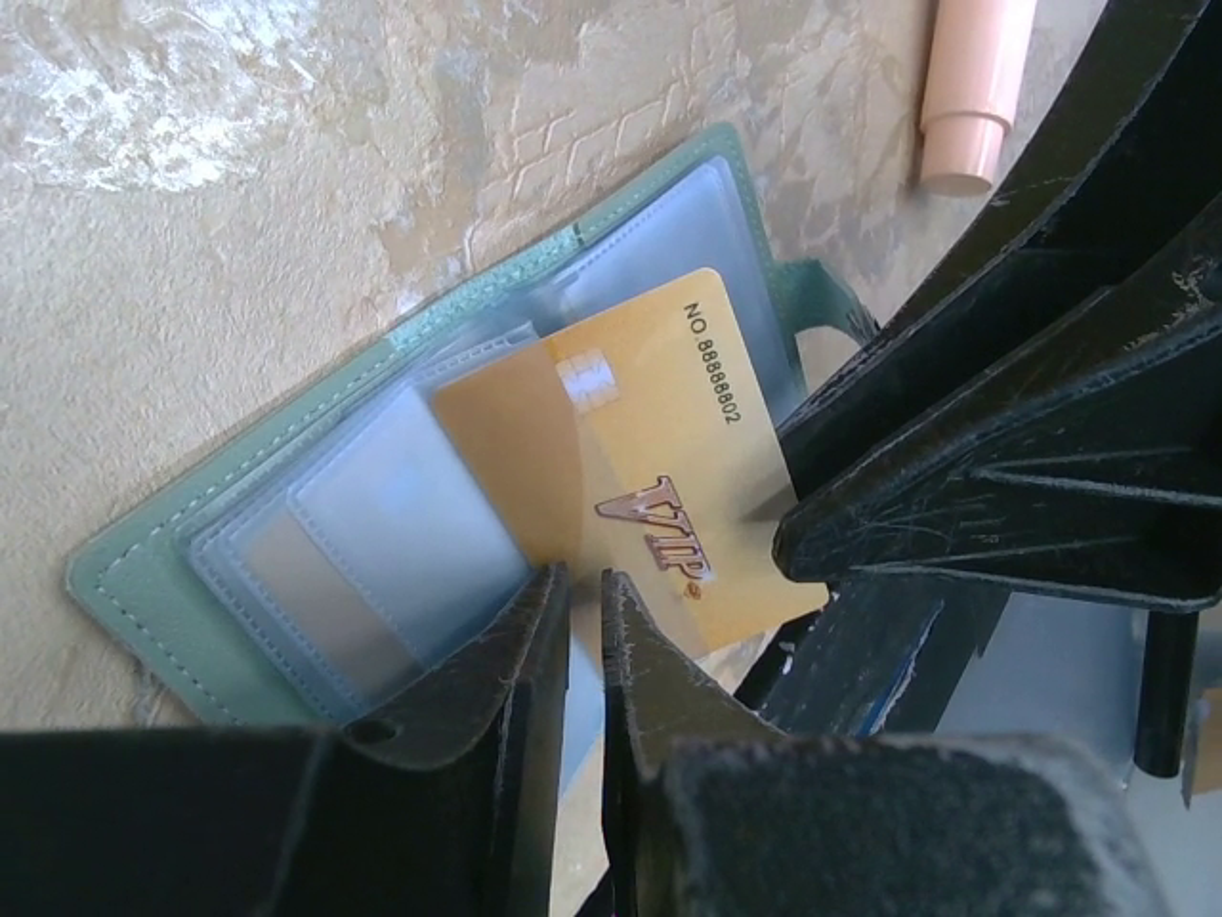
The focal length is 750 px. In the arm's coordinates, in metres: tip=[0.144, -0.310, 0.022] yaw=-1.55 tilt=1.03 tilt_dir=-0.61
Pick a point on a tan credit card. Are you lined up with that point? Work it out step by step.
Tan credit card: at (617, 440)
Spot straight below the gripper: (582, 587)
Gap right in the picture ≈ 0.002 m
Gap up in the picture ≈ 0.030 m
Picture right, in the arm's axes = (cos(yaw), sin(yaw)) = (cos(-1.55), sin(-1.55)) = (0.021, -1.000)
Picture up, in the arm's axes = (-sin(yaw), cos(yaw)) = (1.000, 0.021)
Move = gap right * picture right + gap up * picture up = 0.002 * (0.021, -1.000) + 0.030 * (1.000, 0.021) = (0.030, -0.001) m
New position = tip + move = (0.144, -0.310) + (0.030, -0.001) = (0.174, -0.311) m
Length of the move = sqrt(0.030^2 + (-0.001)^2) = 0.030 m
Lined up (within 0.02 m)? 0.030 >= 0.02, so no
